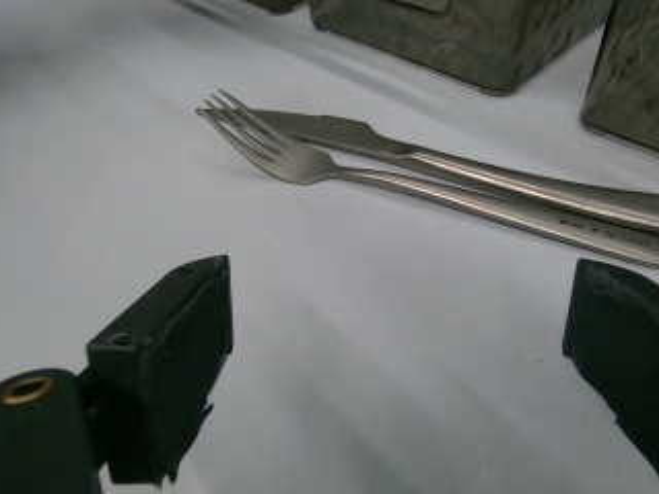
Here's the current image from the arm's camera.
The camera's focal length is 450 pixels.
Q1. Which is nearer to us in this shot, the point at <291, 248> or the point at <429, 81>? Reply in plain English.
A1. Looks like the point at <291, 248>.

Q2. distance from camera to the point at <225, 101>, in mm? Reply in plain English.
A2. That's 250 millimetres.

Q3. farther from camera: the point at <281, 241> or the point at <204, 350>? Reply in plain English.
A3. The point at <281, 241>, it's more distant.

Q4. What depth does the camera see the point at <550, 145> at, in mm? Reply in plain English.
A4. I'd estimate 185 millimetres.

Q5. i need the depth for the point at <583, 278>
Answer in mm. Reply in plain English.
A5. Close to 82 millimetres.

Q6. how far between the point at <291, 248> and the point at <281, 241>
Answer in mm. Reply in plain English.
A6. Close to 6 millimetres.

